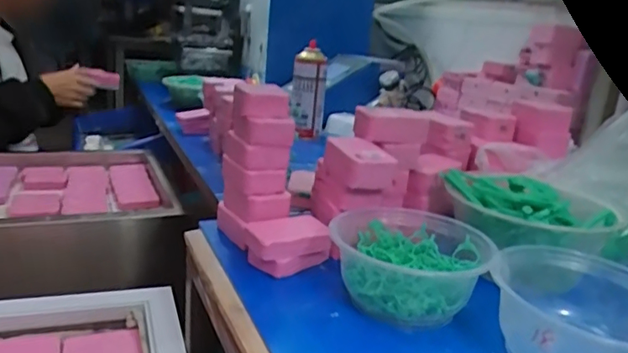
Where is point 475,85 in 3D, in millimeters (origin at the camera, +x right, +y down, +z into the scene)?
(321, -181, 1054)

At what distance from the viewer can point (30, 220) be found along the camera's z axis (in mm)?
745

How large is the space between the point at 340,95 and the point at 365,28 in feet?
1.343

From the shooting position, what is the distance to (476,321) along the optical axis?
426mm

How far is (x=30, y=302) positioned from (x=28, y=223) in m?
0.133

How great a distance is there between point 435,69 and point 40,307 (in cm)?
99.3

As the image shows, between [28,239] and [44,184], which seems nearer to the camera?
[28,239]

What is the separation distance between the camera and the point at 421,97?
123.8 cm

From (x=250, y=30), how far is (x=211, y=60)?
125 millimetres

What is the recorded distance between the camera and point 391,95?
3.580 feet

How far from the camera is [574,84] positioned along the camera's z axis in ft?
2.922

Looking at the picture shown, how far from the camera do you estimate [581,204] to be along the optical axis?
1.858 feet

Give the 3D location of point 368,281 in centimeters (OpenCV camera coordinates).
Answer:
(4.3, 8.2, 41.7)

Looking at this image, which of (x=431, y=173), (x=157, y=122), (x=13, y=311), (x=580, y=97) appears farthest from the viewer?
(x=157, y=122)

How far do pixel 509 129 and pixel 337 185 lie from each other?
0.958 ft

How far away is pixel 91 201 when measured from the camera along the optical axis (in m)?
0.931

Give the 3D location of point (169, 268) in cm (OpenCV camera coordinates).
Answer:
(-23.9, 15.2, 87.5)

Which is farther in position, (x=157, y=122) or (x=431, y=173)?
(x=157, y=122)

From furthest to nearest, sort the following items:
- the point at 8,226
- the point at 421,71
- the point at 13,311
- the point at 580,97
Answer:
the point at 421,71, the point at 580,97, the point at 8,226, the point at 13,311

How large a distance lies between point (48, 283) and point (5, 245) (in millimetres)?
84

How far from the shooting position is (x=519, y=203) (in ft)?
1.537

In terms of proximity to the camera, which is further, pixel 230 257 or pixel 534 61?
pixel 534 61

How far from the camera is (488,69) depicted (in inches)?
40.10
